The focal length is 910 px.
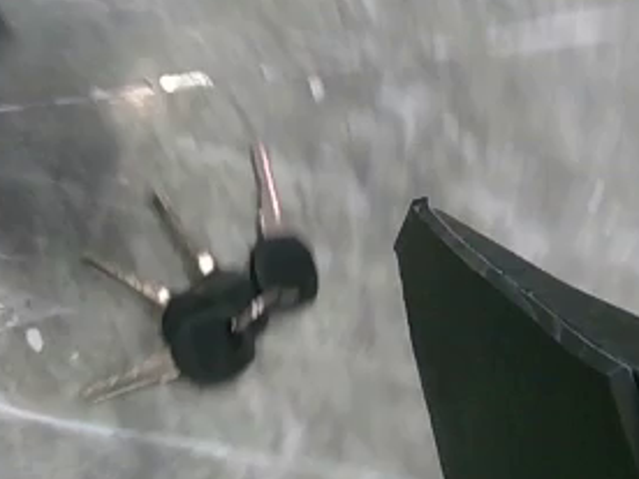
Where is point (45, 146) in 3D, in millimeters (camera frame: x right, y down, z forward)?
(-101, -33, 324)

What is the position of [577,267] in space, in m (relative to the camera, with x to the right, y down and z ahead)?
(0.099, 0.010, 0.381)

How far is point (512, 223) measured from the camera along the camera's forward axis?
375mm

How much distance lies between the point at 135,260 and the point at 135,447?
0.065 meters

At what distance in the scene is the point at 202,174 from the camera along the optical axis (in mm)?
340

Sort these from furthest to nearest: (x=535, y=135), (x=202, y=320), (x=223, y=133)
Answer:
(x=535, y=135) → (x=223, y=133) → (x=202, y=320)

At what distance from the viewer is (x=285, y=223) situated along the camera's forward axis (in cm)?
34.8

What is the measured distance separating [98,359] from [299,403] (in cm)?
7.5

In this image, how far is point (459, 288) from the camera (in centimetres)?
12.8

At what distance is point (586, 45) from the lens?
1.285 ft

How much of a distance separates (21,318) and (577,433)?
25.8 centimetres

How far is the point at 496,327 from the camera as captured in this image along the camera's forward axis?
0.374 feet

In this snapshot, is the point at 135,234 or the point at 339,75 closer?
the point at 135,234

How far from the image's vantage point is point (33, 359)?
317 mm

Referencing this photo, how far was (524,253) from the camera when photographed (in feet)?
1.231

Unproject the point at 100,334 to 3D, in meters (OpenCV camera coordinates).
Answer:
(-0.078, 0.034, 0.325)

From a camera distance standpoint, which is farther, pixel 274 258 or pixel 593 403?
pixel 274 258

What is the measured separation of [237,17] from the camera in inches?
13.75

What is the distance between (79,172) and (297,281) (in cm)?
8.9

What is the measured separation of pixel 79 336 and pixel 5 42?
0.112 meters

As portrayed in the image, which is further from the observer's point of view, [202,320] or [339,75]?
[339,75]

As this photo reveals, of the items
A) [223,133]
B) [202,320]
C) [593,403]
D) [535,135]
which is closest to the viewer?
[593,403]

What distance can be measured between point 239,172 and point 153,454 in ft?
0.348
